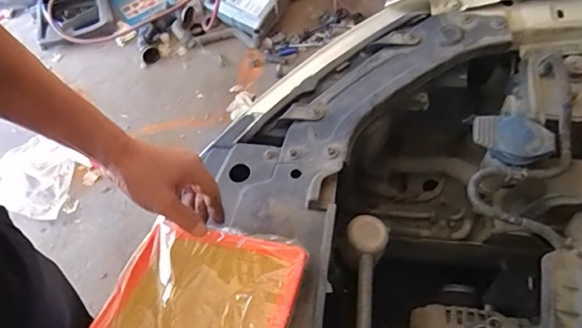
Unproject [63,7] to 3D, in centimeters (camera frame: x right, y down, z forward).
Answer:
(-90.5, -62.0, 185.7)

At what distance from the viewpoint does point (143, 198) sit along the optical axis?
19.35 inches

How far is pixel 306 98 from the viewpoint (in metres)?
0.692

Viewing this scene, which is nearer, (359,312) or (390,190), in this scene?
(359,312)

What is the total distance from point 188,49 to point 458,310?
1.333m

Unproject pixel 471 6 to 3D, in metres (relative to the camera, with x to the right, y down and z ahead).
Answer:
(0.263, -0.230, 0.713)

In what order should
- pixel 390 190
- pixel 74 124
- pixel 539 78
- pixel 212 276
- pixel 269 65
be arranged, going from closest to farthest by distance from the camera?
pixel 74 124 → pixel 212 276 → pixel 539 78 → pixel 390 190 → pixel 269 65

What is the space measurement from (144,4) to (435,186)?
145.3 cm

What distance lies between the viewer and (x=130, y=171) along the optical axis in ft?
1.573

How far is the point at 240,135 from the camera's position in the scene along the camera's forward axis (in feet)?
2.316

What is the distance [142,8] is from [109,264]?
1.036 metres

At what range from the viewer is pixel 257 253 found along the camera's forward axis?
54.8cm

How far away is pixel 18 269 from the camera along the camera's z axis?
56.9 centimetres

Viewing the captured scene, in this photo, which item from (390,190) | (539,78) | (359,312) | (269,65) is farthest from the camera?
(269,65)

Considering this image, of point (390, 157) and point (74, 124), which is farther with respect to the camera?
point (390, 157)

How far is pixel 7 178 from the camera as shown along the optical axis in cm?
148.5

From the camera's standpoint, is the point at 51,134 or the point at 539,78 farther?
the point at 539,78

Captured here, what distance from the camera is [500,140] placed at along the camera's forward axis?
0.620 meters

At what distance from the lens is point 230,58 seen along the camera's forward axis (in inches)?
67.47

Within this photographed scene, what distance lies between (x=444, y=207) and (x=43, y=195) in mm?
1196

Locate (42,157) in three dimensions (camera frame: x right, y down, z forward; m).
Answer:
(-0.812, -0.021, 1.541)

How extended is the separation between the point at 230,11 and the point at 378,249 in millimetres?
1285

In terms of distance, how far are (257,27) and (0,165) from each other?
96.0cm
